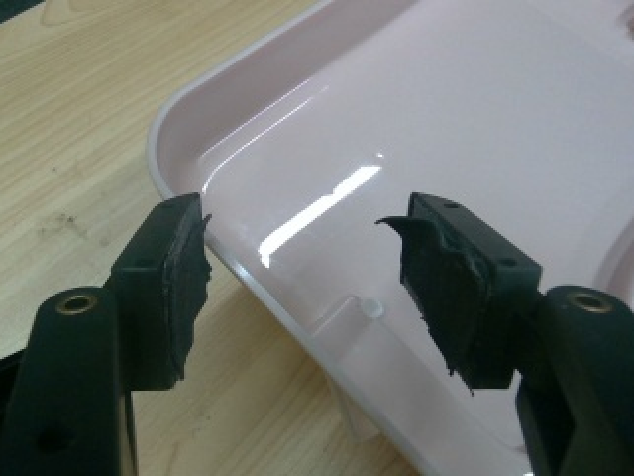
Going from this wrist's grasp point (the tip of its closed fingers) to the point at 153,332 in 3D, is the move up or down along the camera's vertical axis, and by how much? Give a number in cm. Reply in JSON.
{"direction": "down", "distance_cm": 2.2}

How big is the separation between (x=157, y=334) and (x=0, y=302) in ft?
0.525

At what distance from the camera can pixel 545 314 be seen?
0.249ft

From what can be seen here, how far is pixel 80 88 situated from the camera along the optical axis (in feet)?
0.761

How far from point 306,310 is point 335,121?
0.271ft

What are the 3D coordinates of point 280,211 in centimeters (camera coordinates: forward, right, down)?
(17.3, -1.5, -1.1)

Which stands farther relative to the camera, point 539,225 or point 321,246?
point 539,225

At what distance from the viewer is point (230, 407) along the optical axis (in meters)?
0.193

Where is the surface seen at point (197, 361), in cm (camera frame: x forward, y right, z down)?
(19.6, -5.6, 5.8)

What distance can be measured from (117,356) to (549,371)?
0.070 meters

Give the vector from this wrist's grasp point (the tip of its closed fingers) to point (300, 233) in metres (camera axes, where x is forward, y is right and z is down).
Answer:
(0.064, -0.001, 0.003)

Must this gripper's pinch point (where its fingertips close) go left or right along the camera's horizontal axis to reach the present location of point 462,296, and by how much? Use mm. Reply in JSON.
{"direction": "right", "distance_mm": 35}

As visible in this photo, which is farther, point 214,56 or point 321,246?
point 214,56

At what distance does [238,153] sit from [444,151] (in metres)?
0.091

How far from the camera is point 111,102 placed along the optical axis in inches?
9.17

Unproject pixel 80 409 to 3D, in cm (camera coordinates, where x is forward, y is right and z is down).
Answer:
(5.0, -2.9, 2.1)

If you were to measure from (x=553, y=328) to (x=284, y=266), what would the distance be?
0.349ft

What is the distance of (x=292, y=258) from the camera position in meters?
0.168

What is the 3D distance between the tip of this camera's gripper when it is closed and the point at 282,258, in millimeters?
61

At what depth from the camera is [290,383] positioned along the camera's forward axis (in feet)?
0.662

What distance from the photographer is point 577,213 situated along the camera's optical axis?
20.2cm

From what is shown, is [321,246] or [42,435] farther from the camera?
[321,246]

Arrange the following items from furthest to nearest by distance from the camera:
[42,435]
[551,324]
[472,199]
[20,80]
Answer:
[20,80] → [472,199] → [551,324] → [42,435]

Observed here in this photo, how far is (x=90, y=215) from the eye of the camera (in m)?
0.209

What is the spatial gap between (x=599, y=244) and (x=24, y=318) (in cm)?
26.1

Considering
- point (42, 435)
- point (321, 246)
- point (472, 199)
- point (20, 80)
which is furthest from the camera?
point (20, 80)

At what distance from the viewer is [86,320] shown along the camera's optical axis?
0.216 ft
